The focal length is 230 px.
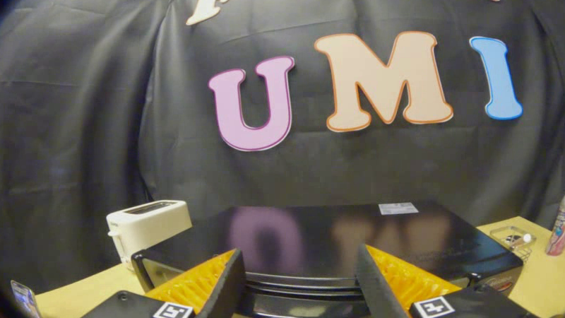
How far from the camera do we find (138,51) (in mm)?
776

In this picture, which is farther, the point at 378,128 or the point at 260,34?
the point at 260,34

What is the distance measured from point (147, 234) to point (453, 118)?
822mm

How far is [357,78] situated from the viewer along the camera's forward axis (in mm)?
552

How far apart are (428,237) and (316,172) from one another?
45.7cm

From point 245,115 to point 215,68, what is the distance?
9.72 inches

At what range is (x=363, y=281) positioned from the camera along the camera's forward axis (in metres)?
0.113

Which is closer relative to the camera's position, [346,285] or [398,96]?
[346,285]

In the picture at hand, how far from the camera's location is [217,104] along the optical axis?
725 mm

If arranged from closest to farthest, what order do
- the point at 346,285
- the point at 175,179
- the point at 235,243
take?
the point at 346,285
the point at 235,243
the point at 175,179

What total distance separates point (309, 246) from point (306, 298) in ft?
0.217

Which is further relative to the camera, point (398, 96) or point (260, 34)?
point (260, 34)

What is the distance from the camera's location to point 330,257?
0.163 metres

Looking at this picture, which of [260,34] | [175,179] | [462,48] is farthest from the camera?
[175,179]

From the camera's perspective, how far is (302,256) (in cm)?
17.0

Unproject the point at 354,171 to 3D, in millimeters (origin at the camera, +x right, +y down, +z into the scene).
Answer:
(187, 37, 584)

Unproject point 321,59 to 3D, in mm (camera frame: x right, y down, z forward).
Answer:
(104, -319, 586)

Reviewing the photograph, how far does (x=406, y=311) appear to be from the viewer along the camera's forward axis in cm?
6.3

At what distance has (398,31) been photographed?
501mm

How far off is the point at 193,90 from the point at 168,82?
0.531 feet

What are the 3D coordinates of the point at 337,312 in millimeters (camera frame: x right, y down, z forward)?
(30, 104, 105)

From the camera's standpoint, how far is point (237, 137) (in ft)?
2.305

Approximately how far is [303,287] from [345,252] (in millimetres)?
56
